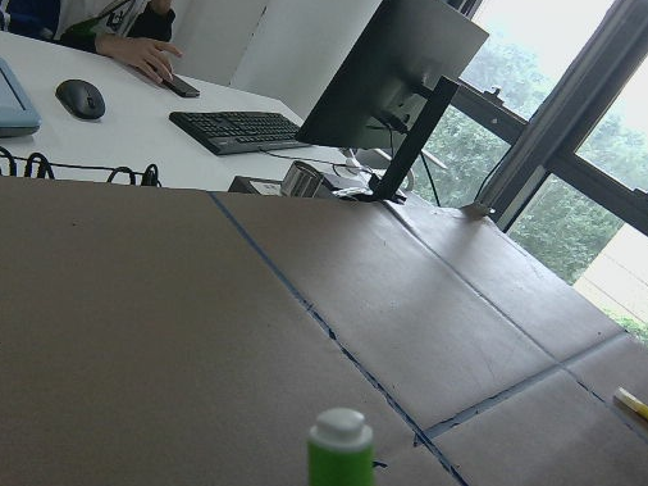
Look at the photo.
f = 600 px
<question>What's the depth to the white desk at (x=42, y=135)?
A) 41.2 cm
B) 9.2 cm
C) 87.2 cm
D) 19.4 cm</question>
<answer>C</answer>
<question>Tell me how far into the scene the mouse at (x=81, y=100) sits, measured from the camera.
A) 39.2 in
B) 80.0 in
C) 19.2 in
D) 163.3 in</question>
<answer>A</answer>
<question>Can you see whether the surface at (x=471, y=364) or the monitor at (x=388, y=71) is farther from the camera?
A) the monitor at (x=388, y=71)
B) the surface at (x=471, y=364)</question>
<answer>A</answer>
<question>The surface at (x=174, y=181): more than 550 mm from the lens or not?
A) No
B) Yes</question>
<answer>B</answer>
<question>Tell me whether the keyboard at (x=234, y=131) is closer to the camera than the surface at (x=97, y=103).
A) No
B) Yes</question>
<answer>A</answer>
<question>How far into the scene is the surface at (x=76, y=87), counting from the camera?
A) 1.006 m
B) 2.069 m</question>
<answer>A</answer>
